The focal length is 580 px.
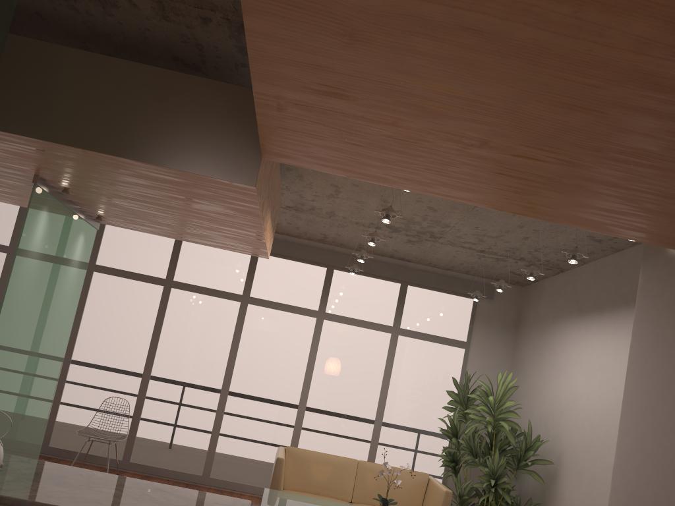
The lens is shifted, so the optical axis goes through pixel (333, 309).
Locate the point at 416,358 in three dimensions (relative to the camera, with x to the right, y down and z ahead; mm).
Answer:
(1114, 648, 7753)

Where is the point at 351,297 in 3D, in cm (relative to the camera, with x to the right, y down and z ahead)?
(24, -16, 778)

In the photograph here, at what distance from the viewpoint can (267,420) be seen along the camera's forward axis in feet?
24.7

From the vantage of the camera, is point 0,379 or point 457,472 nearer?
point 0,379

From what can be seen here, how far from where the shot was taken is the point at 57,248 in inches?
182

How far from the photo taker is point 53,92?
331cm

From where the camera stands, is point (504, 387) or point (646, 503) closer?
point (646, 503)

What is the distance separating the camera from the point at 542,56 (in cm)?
190

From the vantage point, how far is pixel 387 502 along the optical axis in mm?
4816

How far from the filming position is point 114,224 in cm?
530

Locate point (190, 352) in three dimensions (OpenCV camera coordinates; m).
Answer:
(-1.86, 0.56, 7.54)

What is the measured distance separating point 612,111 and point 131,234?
6629mm

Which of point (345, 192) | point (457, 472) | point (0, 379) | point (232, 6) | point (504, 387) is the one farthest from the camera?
point (457, 472)

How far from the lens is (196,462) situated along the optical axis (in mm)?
7400

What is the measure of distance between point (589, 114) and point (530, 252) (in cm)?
426

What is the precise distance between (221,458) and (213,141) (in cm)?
505

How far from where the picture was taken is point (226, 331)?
761 cm

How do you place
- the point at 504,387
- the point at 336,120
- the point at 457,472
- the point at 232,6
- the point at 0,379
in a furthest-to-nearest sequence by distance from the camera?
1. the point at 457,472
2. the point at 504,387
3. the point at 0,379
4. the point at 232,6
5. the point at 336,120

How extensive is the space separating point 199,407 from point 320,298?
2.12 meters

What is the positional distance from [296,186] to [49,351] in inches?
105

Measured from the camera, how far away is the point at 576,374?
19.7ft

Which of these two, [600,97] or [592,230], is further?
[592,230]

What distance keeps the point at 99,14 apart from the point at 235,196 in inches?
49.5
